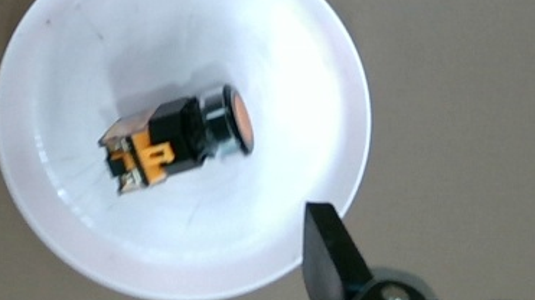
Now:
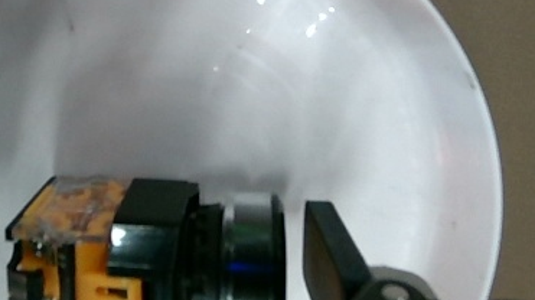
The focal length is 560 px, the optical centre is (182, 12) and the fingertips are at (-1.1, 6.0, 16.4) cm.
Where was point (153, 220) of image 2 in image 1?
[166, 115]
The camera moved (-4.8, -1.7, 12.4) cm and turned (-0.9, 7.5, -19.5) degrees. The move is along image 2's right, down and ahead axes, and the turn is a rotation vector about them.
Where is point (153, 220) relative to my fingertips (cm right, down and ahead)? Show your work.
Match in image 1: (166, 115)
Lens distortion: small
Without the rotation = (166, 115) rotated by (0.9, -7.5, 19.5) degrees = (61, 84)
Parallax in y = 84 − 220 = -136 px
Pixels from centre = 84 − 12 = 72 px
Depth = (focal length × move down − pixels from centre × move ahead) ÷ parallax = (560 × (-1.7) − 72 × 12.4) ÷ (-136) = (-952 − 892.8) ÷ (-136) = -1844.8 ÷ (-136) = 13.6 cm
Right of the camera = (x − centre x) × depth ÷ focal length = (153 − 182) × 13.6 ÷ 560 = -0.7 cm
Down from the camera = (y − centre y) × depth ÷ focal length = (220 − 12) × 13.6 ÷ 560 = 5.1 cm
Offset = (right, down, depth) − fingertips = (-0.7, 5.1, 13.6) − (-1.1, 6.0, 16.4) = (0.4, -0.9, -2.8) cm
Between the fingers? maybe
